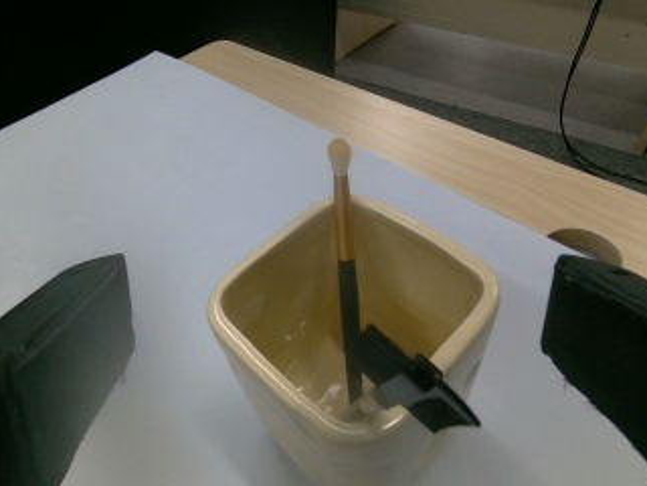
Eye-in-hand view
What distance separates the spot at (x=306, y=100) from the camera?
48.6 centimeters.

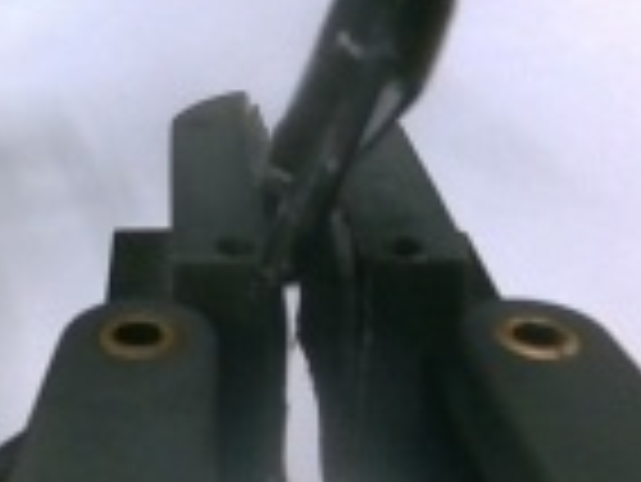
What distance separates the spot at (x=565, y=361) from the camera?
7.1 centimeters.

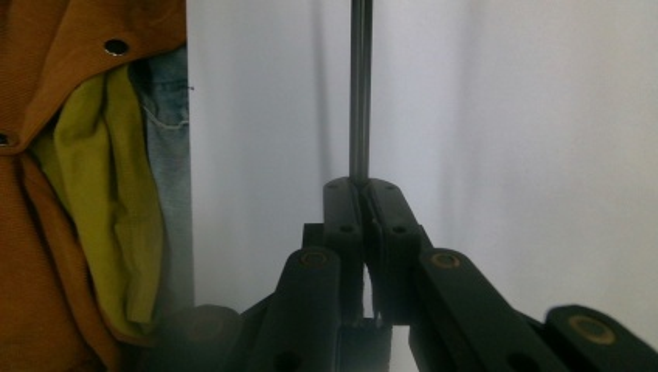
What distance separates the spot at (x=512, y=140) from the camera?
16.8 centimeters.

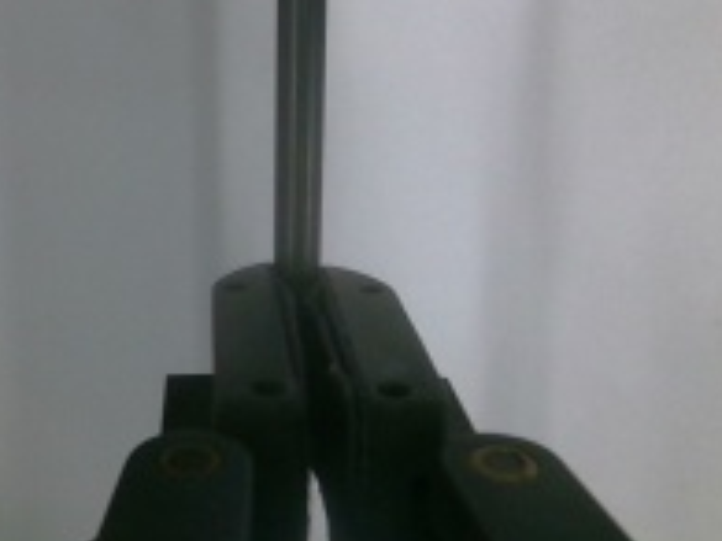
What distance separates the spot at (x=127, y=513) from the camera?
6.0 centimeters.

